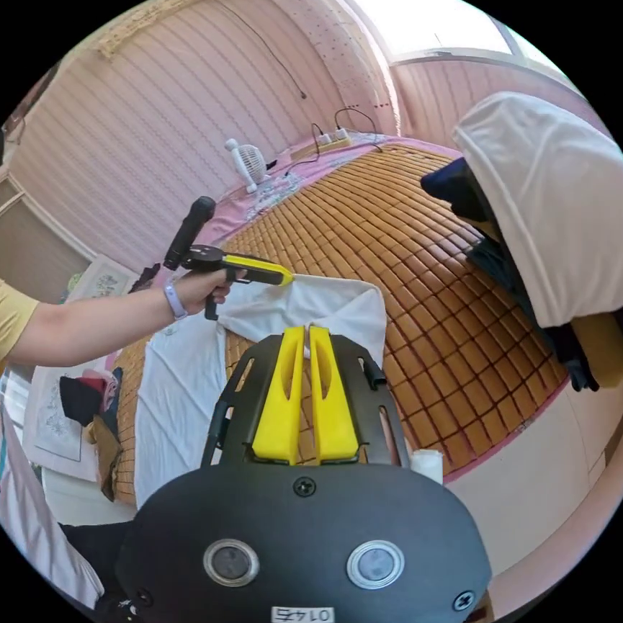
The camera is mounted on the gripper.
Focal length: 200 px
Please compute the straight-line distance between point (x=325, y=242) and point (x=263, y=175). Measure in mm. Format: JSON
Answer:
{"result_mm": 827}
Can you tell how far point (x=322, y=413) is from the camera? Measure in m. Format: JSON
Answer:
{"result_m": 0.066}
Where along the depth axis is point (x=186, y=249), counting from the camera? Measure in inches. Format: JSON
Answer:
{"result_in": 10.2}
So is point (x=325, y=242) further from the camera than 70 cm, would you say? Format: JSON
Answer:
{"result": false}
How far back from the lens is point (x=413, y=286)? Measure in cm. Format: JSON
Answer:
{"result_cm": 27.1}
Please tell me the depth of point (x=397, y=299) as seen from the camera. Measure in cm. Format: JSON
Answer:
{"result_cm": 27.3}
